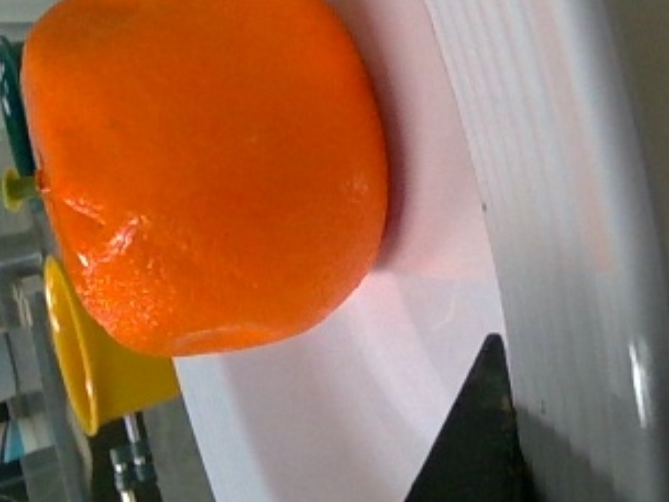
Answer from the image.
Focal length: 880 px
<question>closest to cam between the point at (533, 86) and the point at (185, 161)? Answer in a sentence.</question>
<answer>It's the point at (533, 86).</answer>
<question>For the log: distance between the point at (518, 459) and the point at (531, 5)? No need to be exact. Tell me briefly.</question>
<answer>0.04 m or so.</answer>
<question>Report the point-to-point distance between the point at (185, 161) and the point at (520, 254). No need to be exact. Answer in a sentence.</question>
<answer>It comes to 0.08 m.</answer>
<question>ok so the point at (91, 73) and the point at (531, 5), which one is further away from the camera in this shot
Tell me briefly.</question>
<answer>the point at (91, 73)</answer>
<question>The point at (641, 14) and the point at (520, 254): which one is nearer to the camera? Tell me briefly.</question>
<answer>Closer: the point at (520, 254)</answer>
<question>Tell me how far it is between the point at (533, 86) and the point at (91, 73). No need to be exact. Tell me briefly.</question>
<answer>Estimated: 0.09 m.</answer>
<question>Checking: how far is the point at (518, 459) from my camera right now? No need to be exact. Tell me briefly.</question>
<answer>About 0.08 m from the camera.</answer>
